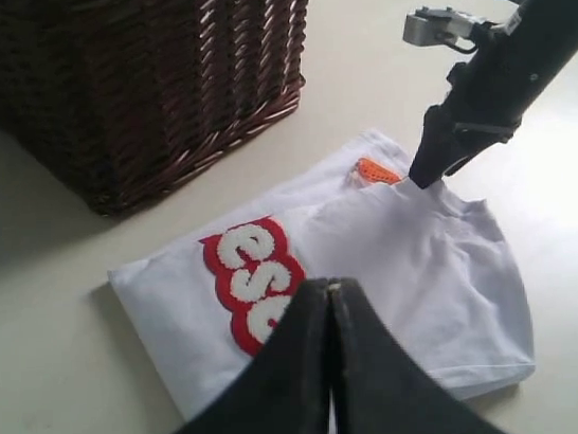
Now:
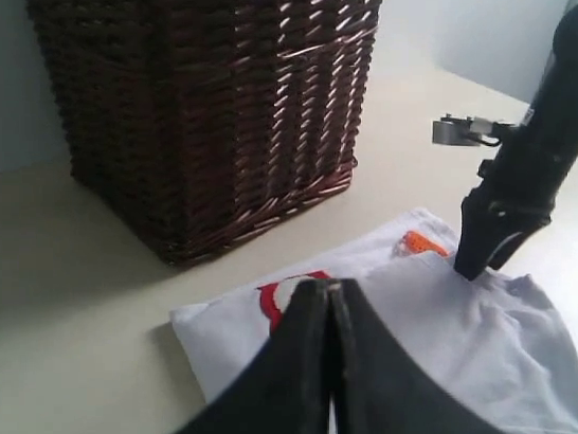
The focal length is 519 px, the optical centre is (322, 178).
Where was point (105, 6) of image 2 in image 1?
out of view
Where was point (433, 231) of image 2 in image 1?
[385, 155]
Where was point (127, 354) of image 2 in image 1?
[66, 322]
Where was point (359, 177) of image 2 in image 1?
[307, 96]
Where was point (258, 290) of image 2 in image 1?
[201, 243]
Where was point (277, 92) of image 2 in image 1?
[202, 21]
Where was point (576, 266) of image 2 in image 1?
[528, 181]
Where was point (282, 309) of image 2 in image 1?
[228, 266]
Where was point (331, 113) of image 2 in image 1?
[270, 34]
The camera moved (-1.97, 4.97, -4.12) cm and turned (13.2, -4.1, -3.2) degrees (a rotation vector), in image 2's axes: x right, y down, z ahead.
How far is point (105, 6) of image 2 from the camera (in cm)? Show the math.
Match in image 1: out of view, so can't triangulate
Depth ~ 40.2 cm
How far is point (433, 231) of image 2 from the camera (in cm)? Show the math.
Match in image 1: (385, 155)
Lens distortion: small
Corrected for the turn = (385, 155) rotated by (-13.2, 4.1, 3.2) degrees = (422, 281)
Shift in y = 281 - 231 = 50 px
Pixels from centre = 281 - 178 = 103 px
Depth = (focal length * move down - pixels from centre * move ahead) / shift = (519 * 4.97 - 103 * (-4.12)) / 50 = (2579.43 - (-424.36)) / 50 = 3003.79 / 50 = 60.1 cm
